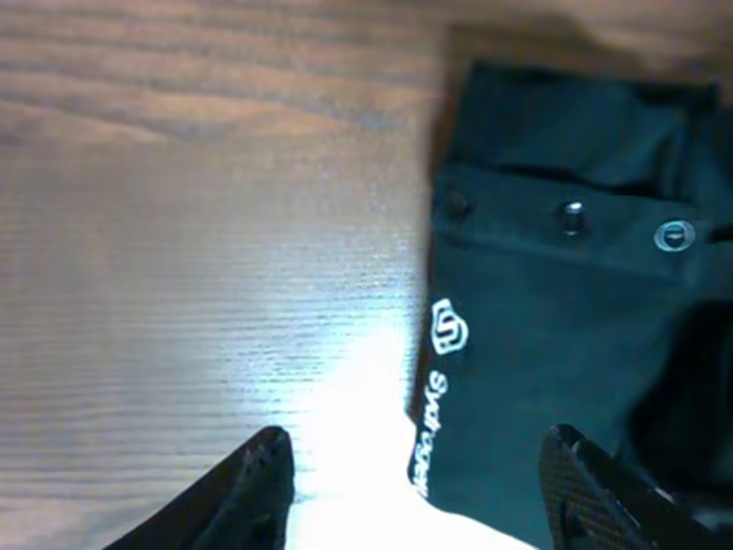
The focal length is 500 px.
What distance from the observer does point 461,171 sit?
196 mm

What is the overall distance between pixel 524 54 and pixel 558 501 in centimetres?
20.6

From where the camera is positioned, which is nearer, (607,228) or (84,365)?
(607,228)

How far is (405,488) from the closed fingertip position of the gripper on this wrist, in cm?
19.8

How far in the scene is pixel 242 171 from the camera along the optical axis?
0.24 metres

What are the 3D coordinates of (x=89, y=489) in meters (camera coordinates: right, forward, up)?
(-0.143, 0.272, -0.112)

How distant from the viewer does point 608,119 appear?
0.599 feet

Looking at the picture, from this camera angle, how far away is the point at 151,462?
26.9cm

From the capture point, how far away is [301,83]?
0.23 m

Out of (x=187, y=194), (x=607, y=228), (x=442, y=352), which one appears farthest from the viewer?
(x=187, y=194)

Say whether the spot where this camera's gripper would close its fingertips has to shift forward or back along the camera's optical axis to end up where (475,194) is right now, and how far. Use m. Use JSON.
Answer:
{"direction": "forward", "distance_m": 0.099}

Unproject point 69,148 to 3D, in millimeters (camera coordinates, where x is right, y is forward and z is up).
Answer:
(-132, 236, 57)

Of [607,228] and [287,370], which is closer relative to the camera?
[607,228]

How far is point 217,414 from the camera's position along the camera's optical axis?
0.863 feet

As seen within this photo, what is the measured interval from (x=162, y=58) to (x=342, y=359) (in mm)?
162

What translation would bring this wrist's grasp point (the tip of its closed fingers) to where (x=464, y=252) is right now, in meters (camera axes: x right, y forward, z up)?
(0.032, 0.108, 0.043)

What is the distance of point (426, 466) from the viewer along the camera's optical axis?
234 mm

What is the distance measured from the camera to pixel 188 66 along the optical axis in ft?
0.75

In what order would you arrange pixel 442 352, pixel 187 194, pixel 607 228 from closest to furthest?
pixel 607 228
pixel 442 352
pixel 187 194

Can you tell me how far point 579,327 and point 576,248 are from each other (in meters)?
0.04

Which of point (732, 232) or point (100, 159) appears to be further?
point (100, 159)

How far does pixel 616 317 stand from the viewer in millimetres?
194

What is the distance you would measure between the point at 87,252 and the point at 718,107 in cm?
31.5

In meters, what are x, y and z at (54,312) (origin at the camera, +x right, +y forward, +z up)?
(-0.148, 0.252, -0.018)

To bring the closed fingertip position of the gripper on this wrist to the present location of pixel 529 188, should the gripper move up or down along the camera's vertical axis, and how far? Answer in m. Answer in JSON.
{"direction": "up", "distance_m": 0.067}

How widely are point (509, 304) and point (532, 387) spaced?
40mm

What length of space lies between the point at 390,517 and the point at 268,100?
22.7 cm
